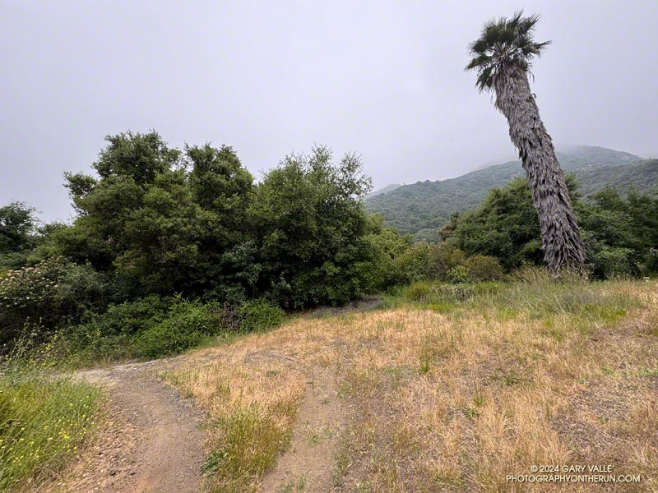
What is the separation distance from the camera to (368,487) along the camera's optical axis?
2023 mm

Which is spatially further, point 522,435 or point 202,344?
point 202,344

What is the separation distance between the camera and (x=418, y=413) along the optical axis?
9.44 feet

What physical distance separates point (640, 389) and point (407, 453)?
9.07ft

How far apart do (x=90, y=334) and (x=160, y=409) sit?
6.18 metres

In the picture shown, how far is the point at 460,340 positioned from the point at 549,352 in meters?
1.37

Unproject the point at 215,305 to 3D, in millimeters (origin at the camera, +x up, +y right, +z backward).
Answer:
(-2127, -4091, -8633)

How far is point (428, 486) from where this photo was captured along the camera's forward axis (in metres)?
1.97

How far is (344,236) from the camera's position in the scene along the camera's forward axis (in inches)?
424

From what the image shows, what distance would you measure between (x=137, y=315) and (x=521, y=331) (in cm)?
1086

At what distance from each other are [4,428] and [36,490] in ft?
2.99

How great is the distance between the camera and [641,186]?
30.3 meters

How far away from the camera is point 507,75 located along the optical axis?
9945 millimetres

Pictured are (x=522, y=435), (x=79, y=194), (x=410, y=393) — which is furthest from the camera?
(x=79, y=194)

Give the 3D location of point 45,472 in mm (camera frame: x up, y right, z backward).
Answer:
(-1972, -2474, -2084)

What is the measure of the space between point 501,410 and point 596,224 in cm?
1706

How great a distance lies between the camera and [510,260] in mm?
14070

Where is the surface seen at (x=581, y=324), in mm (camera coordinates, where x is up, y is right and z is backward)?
(-1482, 4823, -4551)

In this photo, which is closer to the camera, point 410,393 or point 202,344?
point 410,393

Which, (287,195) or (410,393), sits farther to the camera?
(287,195)

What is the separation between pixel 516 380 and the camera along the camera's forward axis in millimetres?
3314

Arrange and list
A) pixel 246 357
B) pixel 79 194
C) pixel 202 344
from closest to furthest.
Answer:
pixel 246 357
pixel 202 344
pixel 79 194

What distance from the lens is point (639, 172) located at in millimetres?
36438
